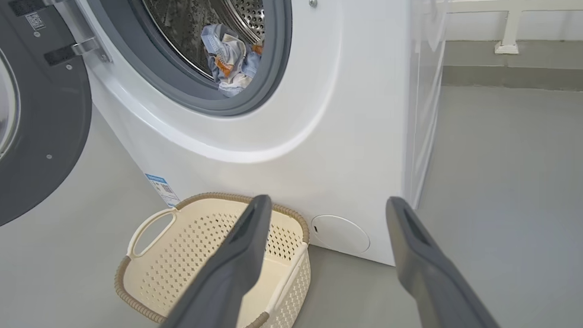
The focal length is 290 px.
distance to point (x=41, y=94) minus distance to point (x=329, y=84): 13 centimeters
range to point (x=348, y=326): 41 centimeters
distance camera to point (x=205, y=217): 56 centimeters
point (x=134, y=51) depth value: 45 centimeters
depth of point (x=361, y=162): 34 centimeters
